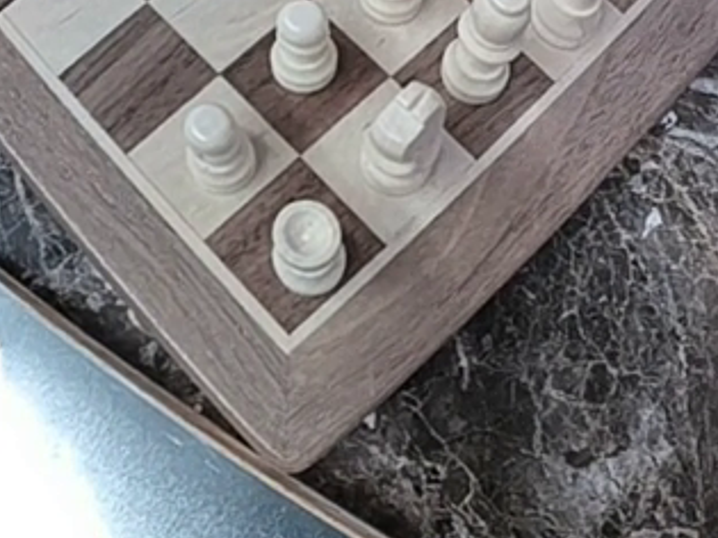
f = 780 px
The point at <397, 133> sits 15.1 centimeters from the camera.
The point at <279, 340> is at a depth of 17.8 centimeters.
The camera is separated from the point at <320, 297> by 18.0 centimeters.
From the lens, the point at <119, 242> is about 18.0 centimeters away.
